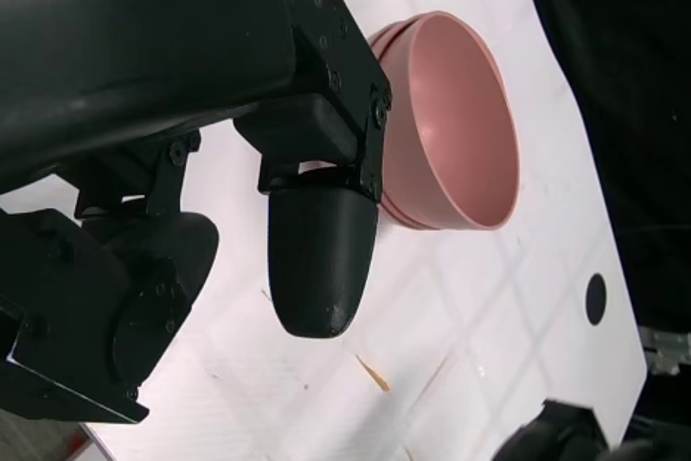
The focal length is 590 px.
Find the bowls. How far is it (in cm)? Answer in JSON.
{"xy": [454, 120], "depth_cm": 37.6}
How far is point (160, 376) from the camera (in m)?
0.287
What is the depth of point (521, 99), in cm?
54.3
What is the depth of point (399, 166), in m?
0.295
